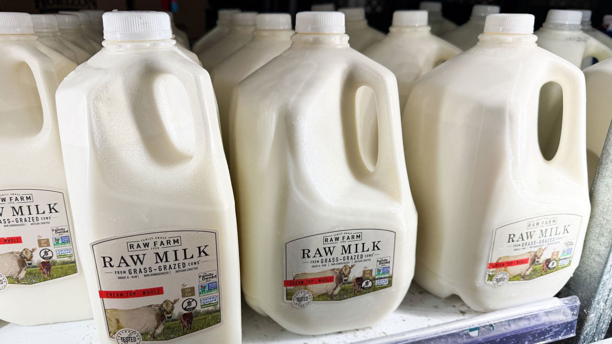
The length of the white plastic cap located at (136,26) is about four centimetres.
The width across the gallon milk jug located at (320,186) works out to twelve centimetres.
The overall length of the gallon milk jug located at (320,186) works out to twenty-four centimetres.
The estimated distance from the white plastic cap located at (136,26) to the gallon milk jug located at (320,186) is sixteen centimetres.
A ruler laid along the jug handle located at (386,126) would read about nine centimetres.
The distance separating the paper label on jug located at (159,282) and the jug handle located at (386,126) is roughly twenty centimetres.
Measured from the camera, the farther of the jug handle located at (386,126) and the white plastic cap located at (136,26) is the jug handle.
